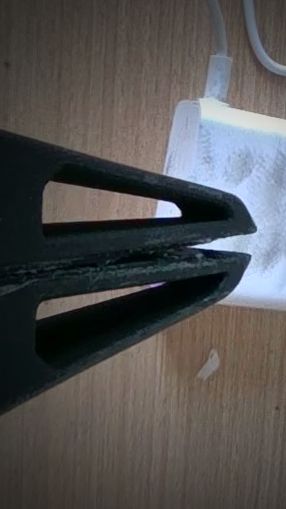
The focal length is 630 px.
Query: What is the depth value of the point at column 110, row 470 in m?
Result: 0.221 m, roughly.
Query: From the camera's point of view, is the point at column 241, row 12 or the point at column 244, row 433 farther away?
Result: Probably the point at column 244, row 433.
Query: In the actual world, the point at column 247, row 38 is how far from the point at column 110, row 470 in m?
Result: About 0.150 m.
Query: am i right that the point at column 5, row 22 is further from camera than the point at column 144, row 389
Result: No.
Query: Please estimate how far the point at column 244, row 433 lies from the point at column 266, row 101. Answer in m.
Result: Straight line: 0.118 m.
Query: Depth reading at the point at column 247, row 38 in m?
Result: Roughly 0.196 m.
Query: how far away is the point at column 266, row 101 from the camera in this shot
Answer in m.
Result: It's roughly 0.202 m from the lens.
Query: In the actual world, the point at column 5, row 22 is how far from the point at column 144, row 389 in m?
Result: Straight line: 0.125 m.
